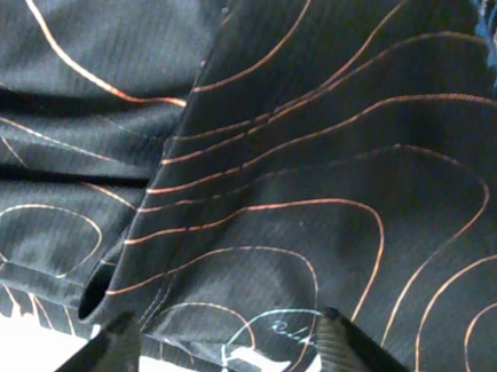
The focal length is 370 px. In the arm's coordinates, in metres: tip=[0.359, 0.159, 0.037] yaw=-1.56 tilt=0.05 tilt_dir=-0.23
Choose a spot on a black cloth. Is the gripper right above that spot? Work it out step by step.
Black cloth: pixel (407, 136)
Going straight down, the gripper lands at: (225, 277)
Error right in the image ≈ 0.053 m
Error up in the image ≈ 0.045 m
Image right, in the arm's axes = (cos(yaw), sin(yaw)) = (cos(-1.56), sin(-1.56)) = (0.011, -1.000)
Image up, in the arm's axes = (-sin(yaw), cos(yaw)) = (1.000, 0.011)
Move = error right · image right + error up · image up = 0.053 · (0.011, -1.000) + 0.045 · (1.000, 0.011) = (0.046, -0.053) m
New position = tip + move = (0.359, 0.159) + (0.046, -0.053) = (0.405, 0.106) m
Distance to move = √(0.046² + (-0.053)²) = 0.070 m
Lined up (within 0.02 m)? 0.070 ≥ 0.02, so no
